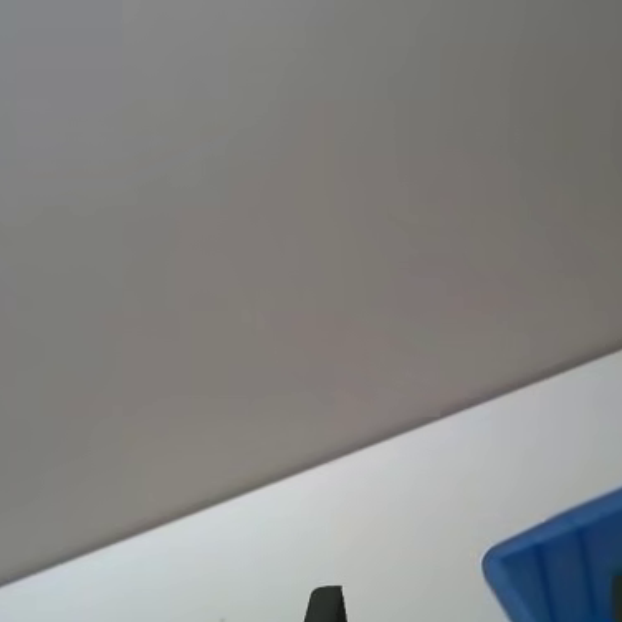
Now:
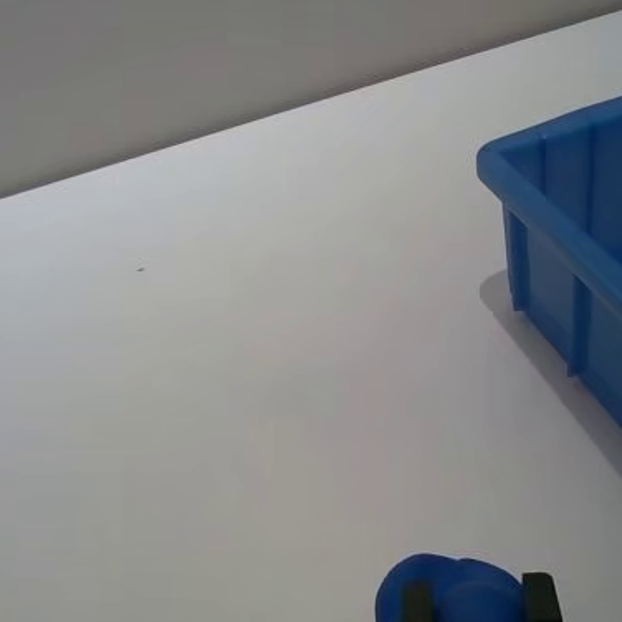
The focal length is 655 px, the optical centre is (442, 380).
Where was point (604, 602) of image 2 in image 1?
out of view
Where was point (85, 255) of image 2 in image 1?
[178, 603]
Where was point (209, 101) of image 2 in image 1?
[290, 449]
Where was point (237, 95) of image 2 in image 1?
[313, 442]
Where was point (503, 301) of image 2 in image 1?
out of view
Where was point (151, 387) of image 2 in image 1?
out of view
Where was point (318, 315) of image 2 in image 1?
out of view
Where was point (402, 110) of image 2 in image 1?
[447, 452]
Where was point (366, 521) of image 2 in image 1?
out of view
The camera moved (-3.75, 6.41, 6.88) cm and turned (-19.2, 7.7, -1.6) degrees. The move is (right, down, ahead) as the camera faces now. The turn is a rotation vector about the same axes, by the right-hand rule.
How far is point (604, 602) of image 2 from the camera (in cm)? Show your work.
Match in image 1: out of view, so can't triangulate
Depth: about 19.6 cm
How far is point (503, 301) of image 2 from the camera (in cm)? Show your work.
Match in image 1: out of view, so can't triangulate
Depth: about 29.4 cm
